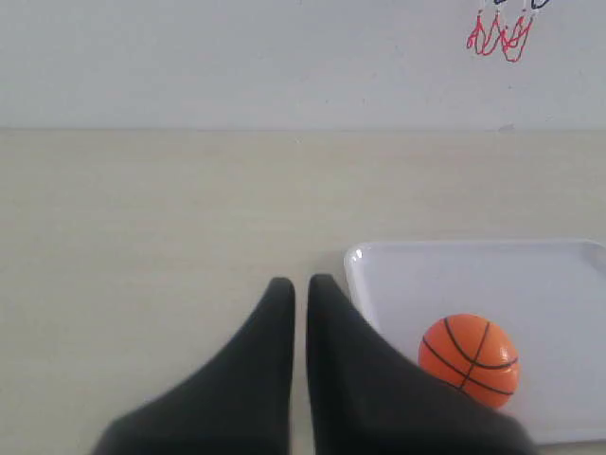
What distance separates the point at (217, 143) from the camera? Answer in m.
0.628 m
what depth is the point at (338, 205) at
Answer in m.
0.507 m
what is the distance from camera to the point at (469, 185) minus the distance to the point at (63, 380)
Answer in m.
0.244 m
I'd like to know which is nearer the camera: the point at (283, 177) or the point at (32, 255).
the point at (32, 255)
Quick one: depth of the point at (469, 276)? Answer in m.
0.414 m
need distance the point at (469, 276) to the point at (283, 177)
Answer in m.
0.239 m
